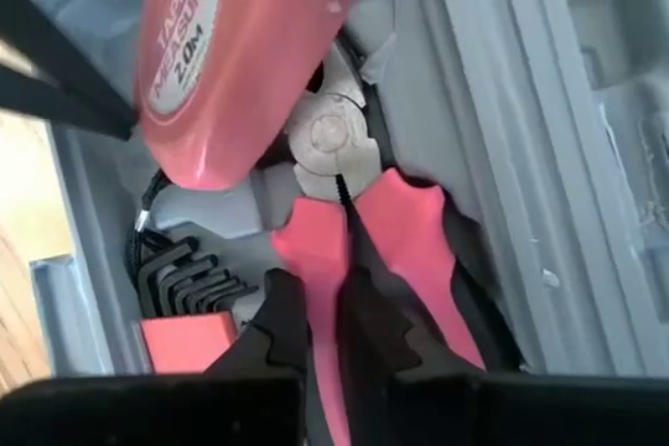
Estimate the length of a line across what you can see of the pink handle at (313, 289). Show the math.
Real span ≈ 5.0 cm
Edge pixels: (307, 198), (321, 401)
Span in the image = sqrt((321 - 307)^2 + (401 - 198)^2) = 203 px
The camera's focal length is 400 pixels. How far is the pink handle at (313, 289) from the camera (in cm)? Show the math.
Depth = focal length * real span / span in the image = 400 * 5.0 / 203 = 9.9 cm
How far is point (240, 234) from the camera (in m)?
0.11
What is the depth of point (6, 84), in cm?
8.6
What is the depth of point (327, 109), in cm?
9.6
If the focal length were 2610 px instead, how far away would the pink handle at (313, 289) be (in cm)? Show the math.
Depth = focal length * real span / span in the image = 2610 * 5.0 / 203 = 64.3 cm
